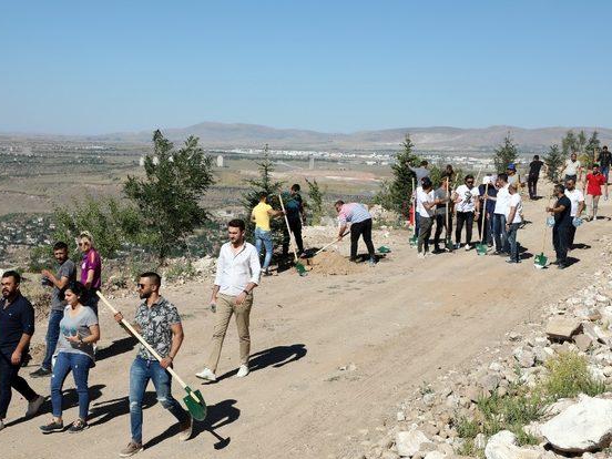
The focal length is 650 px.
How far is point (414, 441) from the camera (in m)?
5.781
